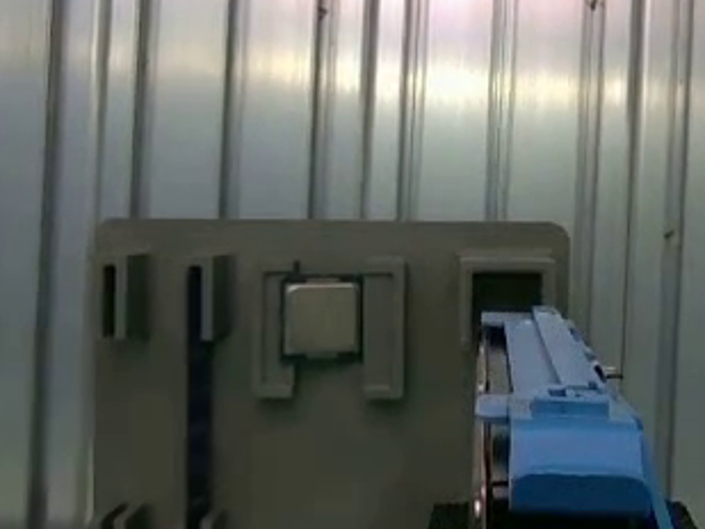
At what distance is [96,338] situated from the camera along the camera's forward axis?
1.371ft

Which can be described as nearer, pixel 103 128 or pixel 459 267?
pixel 459 267

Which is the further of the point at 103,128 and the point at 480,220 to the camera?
the point at 103,128

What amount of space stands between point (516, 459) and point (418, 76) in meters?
0.294

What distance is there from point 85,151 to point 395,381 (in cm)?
17.3

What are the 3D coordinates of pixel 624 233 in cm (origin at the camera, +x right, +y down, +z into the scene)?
(12.1, -1.4, 39.2)

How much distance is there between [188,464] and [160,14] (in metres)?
0.196

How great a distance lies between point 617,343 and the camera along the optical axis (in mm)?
395

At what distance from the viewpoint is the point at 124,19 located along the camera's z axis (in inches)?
16.40

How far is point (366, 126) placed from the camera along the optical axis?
0.407 metres

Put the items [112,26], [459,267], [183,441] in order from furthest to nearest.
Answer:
[112,26] > [183,441] > [459,267]

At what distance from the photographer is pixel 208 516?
405 mm

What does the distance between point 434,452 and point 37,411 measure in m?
0.179

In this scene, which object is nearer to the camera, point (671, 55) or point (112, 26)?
point (671, 55)

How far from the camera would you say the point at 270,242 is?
1.323 feet

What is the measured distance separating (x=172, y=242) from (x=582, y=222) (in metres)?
0.180

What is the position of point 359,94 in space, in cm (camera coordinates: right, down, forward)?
(0.3, -7.6, 40.4)

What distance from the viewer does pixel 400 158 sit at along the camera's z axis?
1.322 feet

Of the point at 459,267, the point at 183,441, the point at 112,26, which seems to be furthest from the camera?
the point at 112,26

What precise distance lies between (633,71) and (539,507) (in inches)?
12.06

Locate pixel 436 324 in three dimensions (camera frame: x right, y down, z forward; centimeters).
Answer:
(3.7, 2.6, 39.6)

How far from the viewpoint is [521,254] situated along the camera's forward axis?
0.378m

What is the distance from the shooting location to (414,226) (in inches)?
15.55
